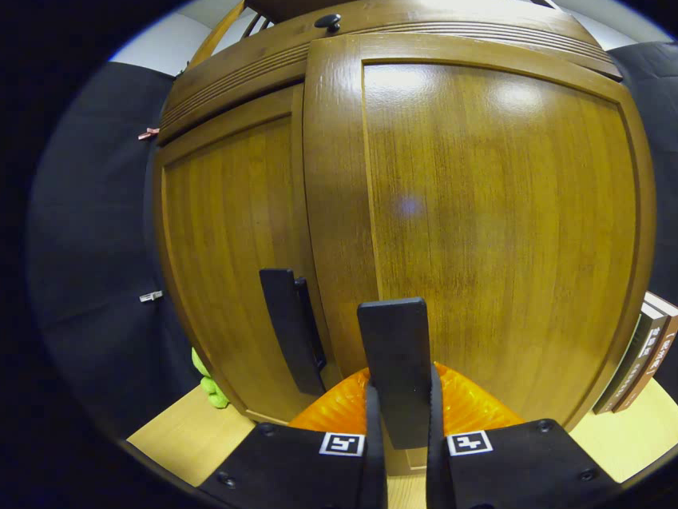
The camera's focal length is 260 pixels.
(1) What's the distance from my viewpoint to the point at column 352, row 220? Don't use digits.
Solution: Fifteen centimetres
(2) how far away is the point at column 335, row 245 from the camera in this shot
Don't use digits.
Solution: Sixteen centimetres
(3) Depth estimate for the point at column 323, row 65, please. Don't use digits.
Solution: Thirteen centimetres
